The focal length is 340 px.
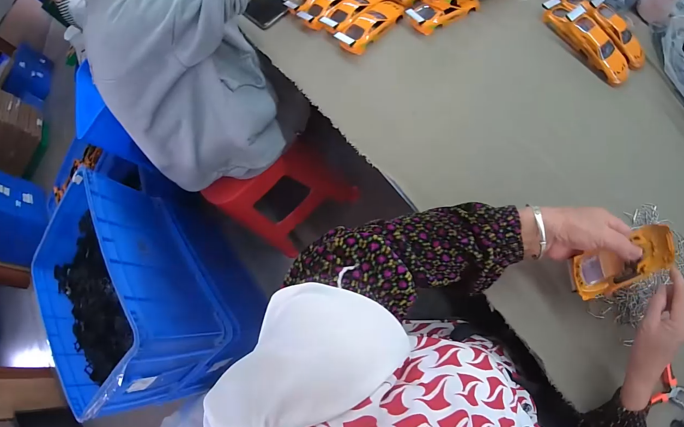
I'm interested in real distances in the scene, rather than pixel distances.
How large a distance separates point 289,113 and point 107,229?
545 millimetres

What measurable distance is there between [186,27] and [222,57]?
0.462ft

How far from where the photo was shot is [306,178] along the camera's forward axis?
105.6 centimetres

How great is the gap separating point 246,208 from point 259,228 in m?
0.105

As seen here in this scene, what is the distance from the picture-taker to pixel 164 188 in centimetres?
117.5

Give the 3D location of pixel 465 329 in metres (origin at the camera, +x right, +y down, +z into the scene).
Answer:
(0.169, 0.161, 0.425)

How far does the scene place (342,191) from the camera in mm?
1173

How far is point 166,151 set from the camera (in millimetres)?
627

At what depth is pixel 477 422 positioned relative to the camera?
20.3cm

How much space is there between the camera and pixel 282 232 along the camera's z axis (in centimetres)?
104.8

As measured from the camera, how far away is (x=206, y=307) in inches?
34.00

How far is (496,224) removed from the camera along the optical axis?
0.303 m

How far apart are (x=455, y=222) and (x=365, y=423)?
8.65 inches

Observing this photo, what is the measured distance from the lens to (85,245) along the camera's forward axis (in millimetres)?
860

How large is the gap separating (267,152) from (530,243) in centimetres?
55.1

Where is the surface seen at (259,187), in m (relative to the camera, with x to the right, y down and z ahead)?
(-0.219, -0.069, 0.881)

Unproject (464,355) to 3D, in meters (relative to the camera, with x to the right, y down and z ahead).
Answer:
(0.109, 0.129, 0.271)
